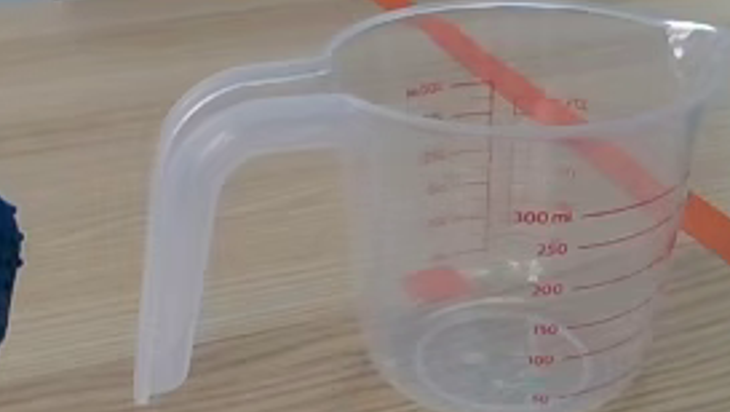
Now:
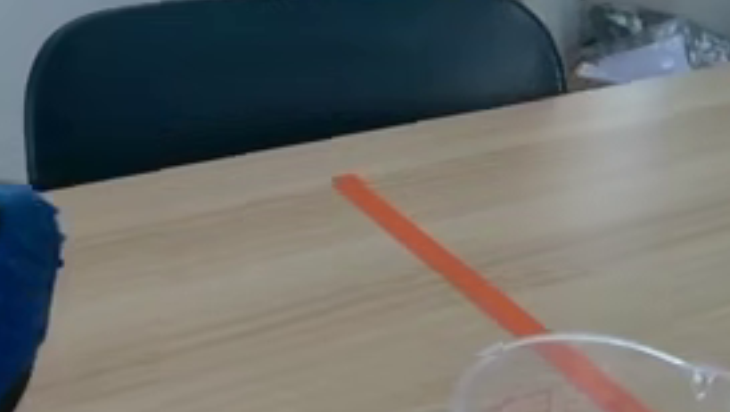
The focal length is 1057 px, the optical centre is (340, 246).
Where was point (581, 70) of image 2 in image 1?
out of view
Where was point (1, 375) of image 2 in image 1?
on the gripper
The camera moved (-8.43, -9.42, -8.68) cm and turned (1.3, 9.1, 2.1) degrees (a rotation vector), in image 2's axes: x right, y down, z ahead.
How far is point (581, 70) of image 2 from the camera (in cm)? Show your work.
Same point in image 1: out of view, so can't triangulate
Estimated depth ≈ 259.9 cm
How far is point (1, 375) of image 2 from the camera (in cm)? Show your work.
Same point in image 1: it moves with the camera, so can't triangulate
Estimated depth ≈ 10.5 cm
